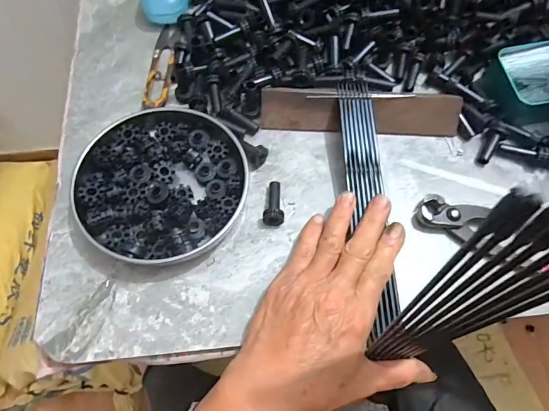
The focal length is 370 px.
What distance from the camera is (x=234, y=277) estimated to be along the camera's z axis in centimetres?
29.8

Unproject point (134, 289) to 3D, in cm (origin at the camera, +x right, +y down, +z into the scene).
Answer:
(-11.1, 6.7, 29.4)

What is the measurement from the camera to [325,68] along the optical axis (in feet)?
1.20

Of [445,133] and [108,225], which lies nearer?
[108,225]

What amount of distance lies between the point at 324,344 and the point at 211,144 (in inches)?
7.59

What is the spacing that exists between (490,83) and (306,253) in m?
0.26

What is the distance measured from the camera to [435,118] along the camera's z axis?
347 millimetres

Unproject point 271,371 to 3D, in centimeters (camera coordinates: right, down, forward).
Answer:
(-0.2, 10.6, 23.8)

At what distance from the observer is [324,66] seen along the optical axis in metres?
0.37

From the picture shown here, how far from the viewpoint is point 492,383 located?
100.3cm

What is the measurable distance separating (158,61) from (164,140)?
10.1 centimetres

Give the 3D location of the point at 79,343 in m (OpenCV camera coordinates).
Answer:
(-0.147, 0.104, 0.279)

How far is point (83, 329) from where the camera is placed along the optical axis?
0.28 m

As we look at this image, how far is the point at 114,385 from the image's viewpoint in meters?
0.84

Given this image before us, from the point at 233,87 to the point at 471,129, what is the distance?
226 mm

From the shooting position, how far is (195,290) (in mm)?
294

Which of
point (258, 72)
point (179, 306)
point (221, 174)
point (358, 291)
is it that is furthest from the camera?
point (258, 72)

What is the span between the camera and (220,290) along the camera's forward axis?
0.964ft

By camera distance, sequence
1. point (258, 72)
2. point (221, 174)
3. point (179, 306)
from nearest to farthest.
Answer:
point (179, 306)
point (221, 174)
point (258, 72)

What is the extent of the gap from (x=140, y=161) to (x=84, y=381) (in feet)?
2.38

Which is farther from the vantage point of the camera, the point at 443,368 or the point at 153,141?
the point at 443,368

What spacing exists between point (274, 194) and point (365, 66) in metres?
0.16

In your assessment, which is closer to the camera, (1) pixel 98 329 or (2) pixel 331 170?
(1) pixel 98 329
